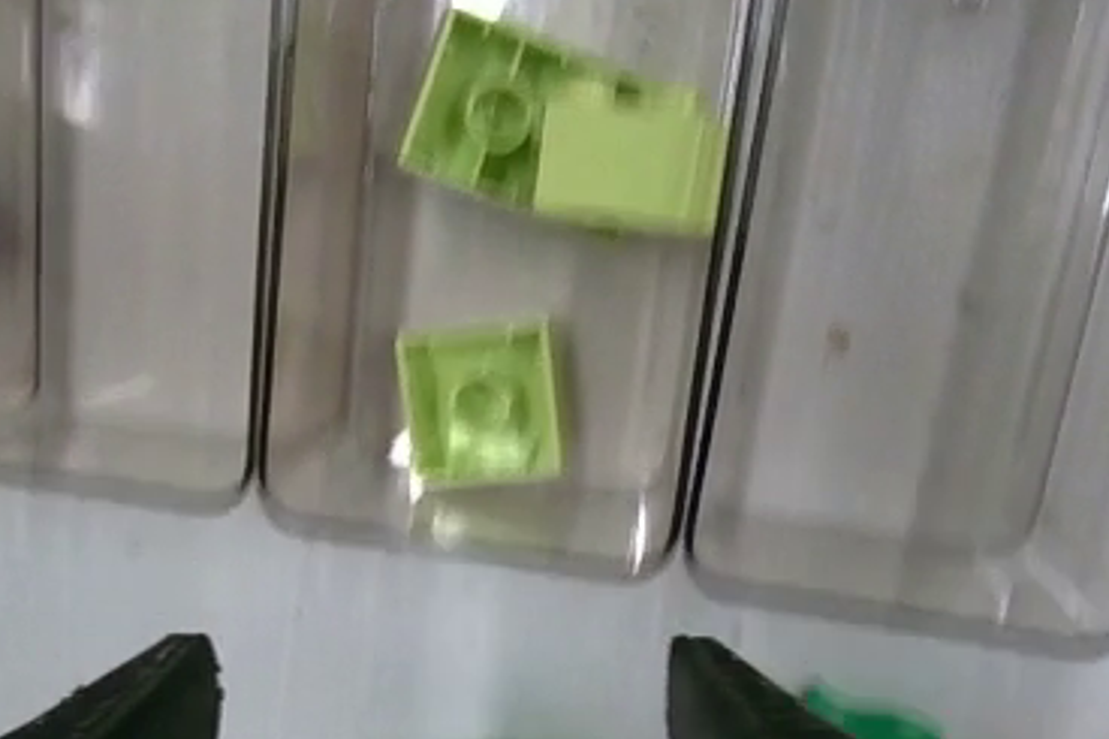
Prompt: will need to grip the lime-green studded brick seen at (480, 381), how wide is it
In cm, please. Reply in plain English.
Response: The lime-green studded brick seen at (480, 381) measures 3.2 centimetres across.

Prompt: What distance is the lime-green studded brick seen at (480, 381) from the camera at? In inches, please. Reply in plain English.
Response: The camera is separated from the lime-green studded brick seen at (480, 381) by 9.8 inches.

